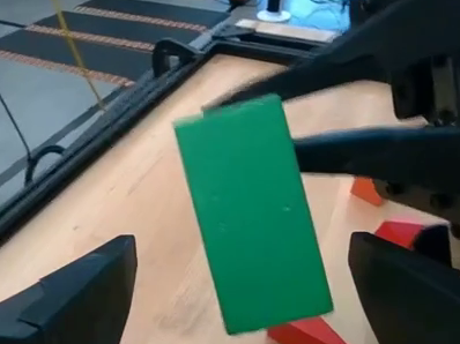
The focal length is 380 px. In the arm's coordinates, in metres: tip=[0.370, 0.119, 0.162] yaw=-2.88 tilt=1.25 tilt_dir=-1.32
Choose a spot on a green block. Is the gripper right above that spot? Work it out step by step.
Green block: at (245, 187)
Going straight down, the gripper lands at: (241, 257)
Gap right in the image ~ 0.001 m
Gap up in the image ~ 0.007 m
Image right, in the arm's axes = (cos(yaw), sin(yaw)) = (cos(-2.88), sin(-2.88)) = (-0.966, -0.259)
Image up, in the arm's axes = (-sin(yaw), cos(yaw)) = (0.259, -0.966)
Move = gap right * image right + gap up * image up = 0.001 * (-0.966, -0.259) + 0.007 * (0.259, -0.966) = (0.001, -0.007) m
Target = tip + move = (0.370, 0.119) + (0.001, -0.007) = (0.371, 0.112) m
Distance to move = sqrt(0.001**2 + (-0.007)**2) = 0.007 m
Lined up (within 0.02 m)? 0.007 < 0.02, so yes
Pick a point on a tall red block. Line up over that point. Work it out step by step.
Tall red block: at (304, 336)
Going straight down, the gripper lands at: (241, 257)
Gap right in the image ~ 0.053 m
Gap up in the image ~ 0.056 m (measured in the arm's xy plane; from this camera angle, the point appears below the landing spot)
Image right, in the arm's axes = (cos(yaw), sin(yaw)) = (cos(-2.88), sin(-2.88)) = (-0.966, -0.259)
Image up, in the arm's axes = (-sin(yaw), cos(yaw)) = (0.259, -0.966)
Move = gap right * image right + gap up * image up = 0.053 * (-0.966, -0.259) + 0.056 * (0.259, -0.966) = (-0.037, -0.068) m
Target = tip + move = (0.370, 0.119) + (-0.037, -0.068) = (0.333, 0.051) m
Distance to move = sqrt((-0.037)**2 + (-0.068)**2) = 0.077 m
Already lined up (within 0.02 m)? 0.077 >= 0.02, so no
